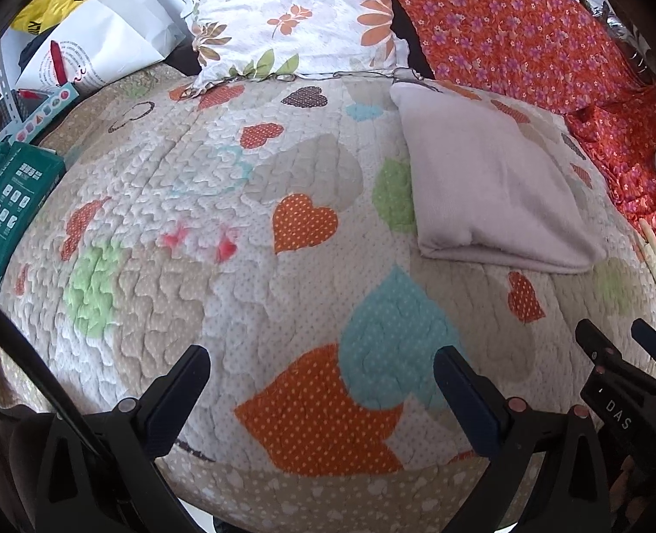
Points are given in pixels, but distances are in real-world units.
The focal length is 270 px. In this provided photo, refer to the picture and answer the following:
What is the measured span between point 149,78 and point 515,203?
0.79 metres

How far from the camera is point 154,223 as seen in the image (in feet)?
0.68

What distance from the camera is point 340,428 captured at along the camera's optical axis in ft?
0.42

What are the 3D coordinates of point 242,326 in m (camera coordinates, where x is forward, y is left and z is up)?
(0.157, 0.054, -0.038)

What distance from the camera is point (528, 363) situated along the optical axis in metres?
0.14

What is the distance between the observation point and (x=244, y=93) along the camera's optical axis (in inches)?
14.11

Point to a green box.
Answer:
(11, 197)

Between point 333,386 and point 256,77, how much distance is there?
50.1cm

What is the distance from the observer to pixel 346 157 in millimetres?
255

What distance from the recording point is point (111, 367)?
137 millimetres

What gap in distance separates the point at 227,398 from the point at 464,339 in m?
0.15

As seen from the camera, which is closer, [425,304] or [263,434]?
[263,434]

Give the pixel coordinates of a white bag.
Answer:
(93, 42)

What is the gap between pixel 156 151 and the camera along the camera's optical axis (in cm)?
27.0

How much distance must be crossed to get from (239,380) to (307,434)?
51mm

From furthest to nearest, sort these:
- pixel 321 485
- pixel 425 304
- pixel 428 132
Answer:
pixel 428 132, pixel 425 304, pixel 321 485

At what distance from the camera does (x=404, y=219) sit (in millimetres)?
204

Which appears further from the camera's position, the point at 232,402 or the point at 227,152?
the point at 227,152

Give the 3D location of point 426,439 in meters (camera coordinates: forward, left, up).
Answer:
(0.123, -0.058, -0.100)
